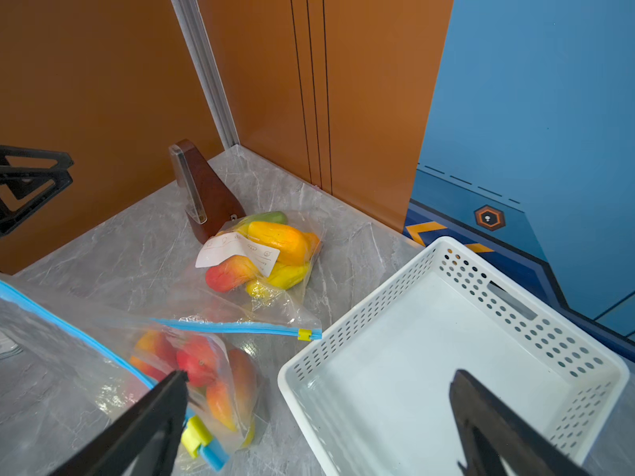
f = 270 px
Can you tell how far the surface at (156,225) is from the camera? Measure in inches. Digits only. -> 25.5
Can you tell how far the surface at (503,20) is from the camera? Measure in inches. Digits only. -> 11.6
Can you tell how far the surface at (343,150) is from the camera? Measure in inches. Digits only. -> 22.7
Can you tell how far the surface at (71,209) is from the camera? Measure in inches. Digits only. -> 25.7
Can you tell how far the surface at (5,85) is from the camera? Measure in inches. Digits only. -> 19.4
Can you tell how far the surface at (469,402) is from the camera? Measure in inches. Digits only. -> 3.3
